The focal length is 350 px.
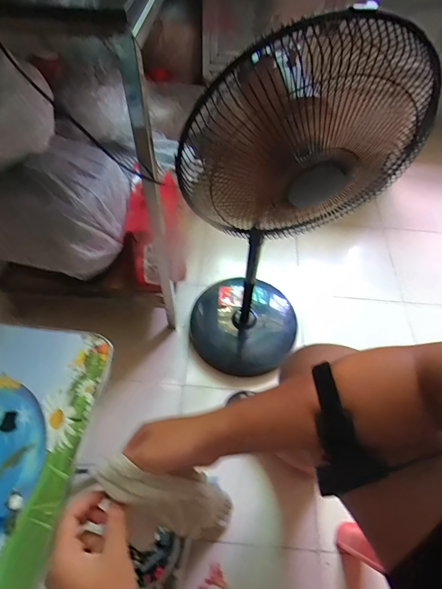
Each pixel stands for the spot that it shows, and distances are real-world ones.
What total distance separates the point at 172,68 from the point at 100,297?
3.052 ft

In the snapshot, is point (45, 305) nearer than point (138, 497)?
No

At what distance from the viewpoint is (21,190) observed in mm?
745

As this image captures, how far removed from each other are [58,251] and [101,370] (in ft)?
1.448

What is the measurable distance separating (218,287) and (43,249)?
1.762 feet

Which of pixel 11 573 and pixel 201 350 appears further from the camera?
pixel 201 350

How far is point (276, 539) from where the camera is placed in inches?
31.16

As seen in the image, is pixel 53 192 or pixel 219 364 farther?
pixel 219 364

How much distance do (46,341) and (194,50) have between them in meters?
1.282

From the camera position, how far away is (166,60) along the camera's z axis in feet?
4.220

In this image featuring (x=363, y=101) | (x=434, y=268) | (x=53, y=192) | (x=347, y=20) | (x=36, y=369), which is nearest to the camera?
(x=347, y=20)

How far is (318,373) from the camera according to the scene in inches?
15.33

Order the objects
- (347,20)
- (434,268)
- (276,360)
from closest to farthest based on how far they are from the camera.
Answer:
(347,20) < (276,360) < (434,268)

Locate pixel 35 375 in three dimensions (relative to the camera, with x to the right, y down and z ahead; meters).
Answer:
(-0.246, 0.107, 0.472)

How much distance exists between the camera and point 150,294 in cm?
104.4

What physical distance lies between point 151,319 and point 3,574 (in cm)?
72.1

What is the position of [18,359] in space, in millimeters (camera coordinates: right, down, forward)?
(-276, 89, 483)

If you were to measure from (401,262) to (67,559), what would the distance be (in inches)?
53.45

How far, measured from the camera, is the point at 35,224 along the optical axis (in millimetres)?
769

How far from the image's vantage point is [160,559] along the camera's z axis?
66.9cm

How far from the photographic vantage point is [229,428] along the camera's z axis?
1.190 ft

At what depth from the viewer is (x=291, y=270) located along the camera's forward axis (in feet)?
4.597

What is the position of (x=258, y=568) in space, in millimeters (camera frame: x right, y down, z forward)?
(79, 581, 768)
